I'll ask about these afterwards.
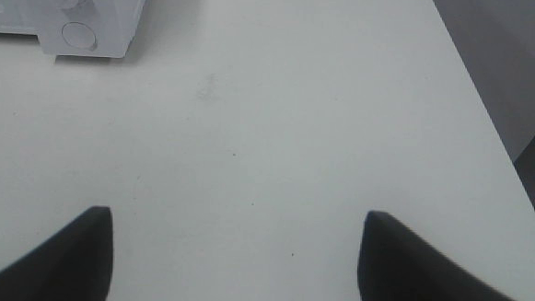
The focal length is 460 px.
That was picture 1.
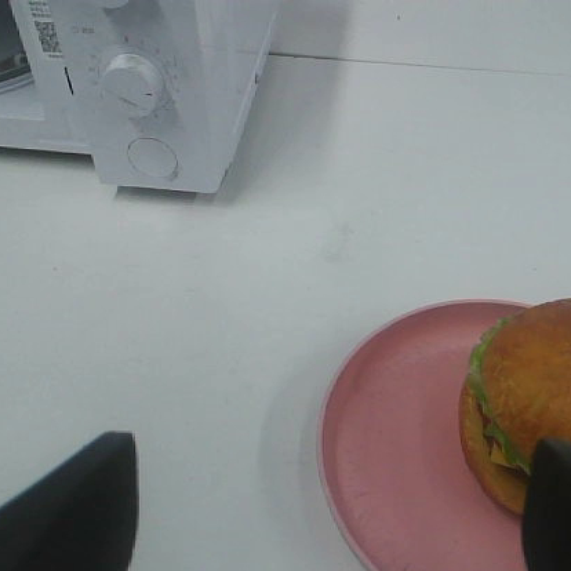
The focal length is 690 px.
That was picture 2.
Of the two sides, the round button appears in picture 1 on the left.
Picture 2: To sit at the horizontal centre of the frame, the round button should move right.
